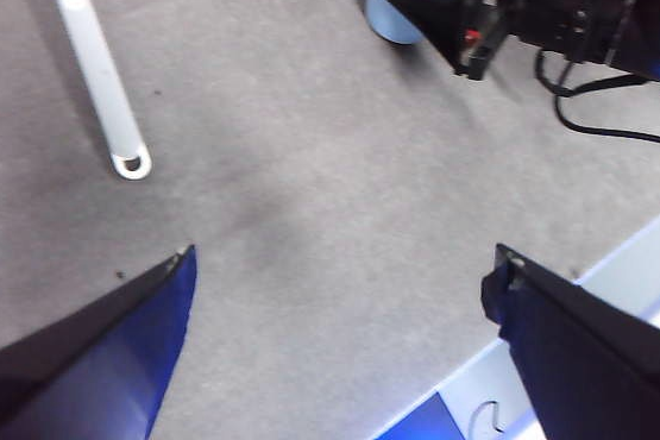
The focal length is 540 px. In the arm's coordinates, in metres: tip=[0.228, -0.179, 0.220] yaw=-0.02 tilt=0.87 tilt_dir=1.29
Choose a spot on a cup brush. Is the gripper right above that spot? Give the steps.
Cup brush: pixel (86, 60)
Spot straight below the gripper: (237, 361)
Error right in the image ≈ -0.111 m
Error up in the image ≈ 0.169 m
Image right, in the arm's axes = (cos(yaw), sin(yaw)) = (cos(-0.02), sin(-0.02)) = (1.000, -0.020)
Image up, in the arm's axes = (-sin(yaw), cos(yaw)) = (0.020, 1.000)
Move = error right × image right + error up × image up = -0.111 × (1.000, -0.020) + 0.169 × (0.020, 1.000) = (-0.108, 0.171) m
Goal = tip + move = (0.228, -0.179) + (-0.108, 0.171) = (0.120, -0.008) m
Distance to move = √((-0.108)² + 0.171²) = 0.202 m
Lined up (within 0.02 m)? 0.202 ≥ 0.02, so no
